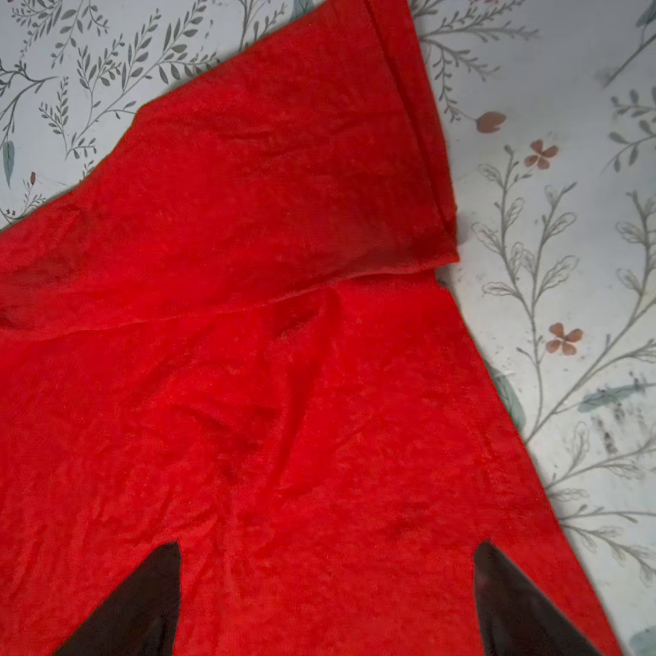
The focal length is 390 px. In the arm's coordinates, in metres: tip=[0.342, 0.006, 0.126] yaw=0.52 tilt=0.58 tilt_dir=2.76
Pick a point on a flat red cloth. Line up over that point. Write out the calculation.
Flat red cloth: pixel (211, 363)
Where the gripper would land: (407, 443)
Gap right in the image ≈ -0.119 m
Gap up in the image ≈ 0.035 m
Image right, in the arm's axes = (cos(yaw), sin(yaw)) = (cos(0.52), sin(0.52)) = (0.868, 0.497)
Image up, in the arm's axes = (-sin(yaw), cos(yaw)) = (-0.497, 0.868)
Move = gap right × image right + gap up × image up = -0.119 × (0.868, 0.497) + 0.035 × (-0.497, 0.868) = (-0.121, -0.029) m
New position = tip + move = (0.342, 0.006) + (-0.121, -0.029) = (0.221, -0.023) m
Distance to move = √((-0.121)² + (-0.029)²) = 0.124 m
Lined up before the move (within 0.02 m)? 0.124 ≥ 0.02, so no
